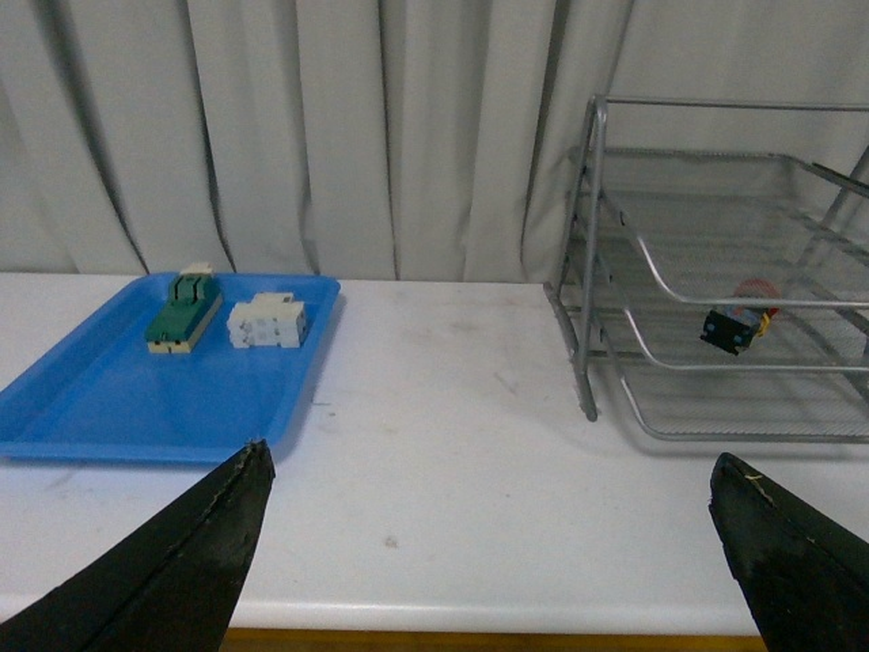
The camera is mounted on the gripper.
Tell me the width of the white terminal block near x=266, y=321 in the real world.
A) 3.9 cm
B) 8.5 cm
=> B)
Which is farther from the spot the photo was taken from, the button near x=739, y=321 or the green-and-cream component near x=185, y=313?
A) the green-and-cream component
B) the button
=> A)
The green-and-cream component near x=185, y=313: how wide?
A) 5.4 cm
B) 1.7 cm
C) 0.9 cm
D) 3.0 cm
=> A)
Which is further into the scene, the white terminal block near x=266, y=321 or the blue tray near x=80, y=406?
A) the white terminal block
B) the blue tray
=> A)
